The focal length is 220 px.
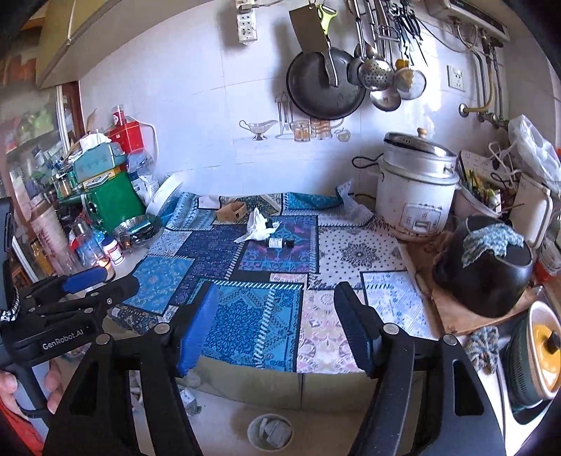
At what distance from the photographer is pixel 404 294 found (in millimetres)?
389

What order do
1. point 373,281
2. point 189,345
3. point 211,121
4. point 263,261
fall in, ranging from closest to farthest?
point 189,345, point 373,281, point 263,261, point 211,121

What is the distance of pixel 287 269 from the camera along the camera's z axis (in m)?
0.506

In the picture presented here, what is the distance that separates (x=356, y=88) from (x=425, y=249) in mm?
486

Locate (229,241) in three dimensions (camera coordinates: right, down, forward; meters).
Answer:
(-0.134, 0.029, 0.631)

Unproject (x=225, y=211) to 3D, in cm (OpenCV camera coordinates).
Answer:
(-16.8, -7.1, 72.8)

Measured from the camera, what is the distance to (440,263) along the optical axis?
1.272 ft

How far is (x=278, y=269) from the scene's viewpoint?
51.2 cm

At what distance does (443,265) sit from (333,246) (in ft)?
0.967

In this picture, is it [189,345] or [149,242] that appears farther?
[149,242]

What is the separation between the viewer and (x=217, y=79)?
1.894 feet

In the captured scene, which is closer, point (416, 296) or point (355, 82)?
point (416, 296)

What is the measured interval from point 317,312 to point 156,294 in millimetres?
384

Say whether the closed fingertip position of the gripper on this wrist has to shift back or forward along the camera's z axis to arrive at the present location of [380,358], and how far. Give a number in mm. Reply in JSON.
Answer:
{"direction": "back", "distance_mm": 66}

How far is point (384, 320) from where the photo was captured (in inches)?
13.80

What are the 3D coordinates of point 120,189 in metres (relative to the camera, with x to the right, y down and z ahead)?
(-0.565, -0.157, 0.636)

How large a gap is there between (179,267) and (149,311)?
15.9 centimetres

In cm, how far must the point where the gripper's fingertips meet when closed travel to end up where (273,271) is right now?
38.1

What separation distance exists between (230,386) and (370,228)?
68.6cm

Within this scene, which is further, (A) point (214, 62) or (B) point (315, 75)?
(A) point (214, 62)

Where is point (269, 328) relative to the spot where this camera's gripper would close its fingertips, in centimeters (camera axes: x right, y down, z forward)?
(-1.1, 14.3, 24.4)

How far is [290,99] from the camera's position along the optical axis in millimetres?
589

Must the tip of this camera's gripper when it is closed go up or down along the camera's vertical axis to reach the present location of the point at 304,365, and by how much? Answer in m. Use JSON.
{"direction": "down", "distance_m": 0.190}

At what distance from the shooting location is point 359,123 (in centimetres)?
59.3

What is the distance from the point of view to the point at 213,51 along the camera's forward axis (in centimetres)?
51.4

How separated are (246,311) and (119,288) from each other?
311 millimetres

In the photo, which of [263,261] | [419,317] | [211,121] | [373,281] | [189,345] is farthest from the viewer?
[211,121]
